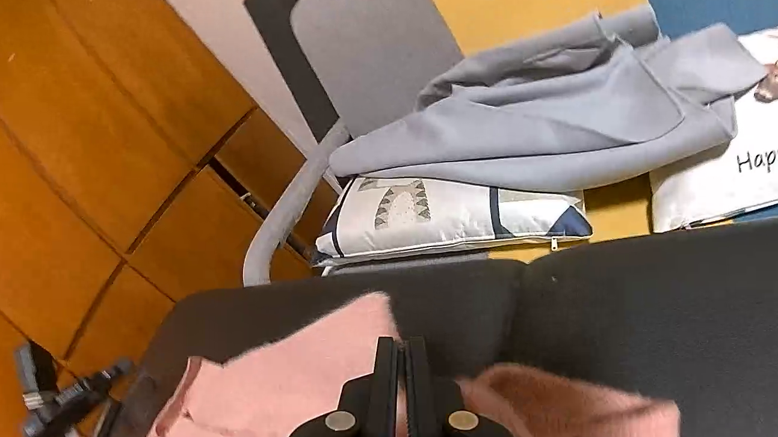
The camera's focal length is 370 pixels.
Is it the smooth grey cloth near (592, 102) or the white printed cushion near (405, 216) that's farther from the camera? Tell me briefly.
I'd go with the white printed cushion.

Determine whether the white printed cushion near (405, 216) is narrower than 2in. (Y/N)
N

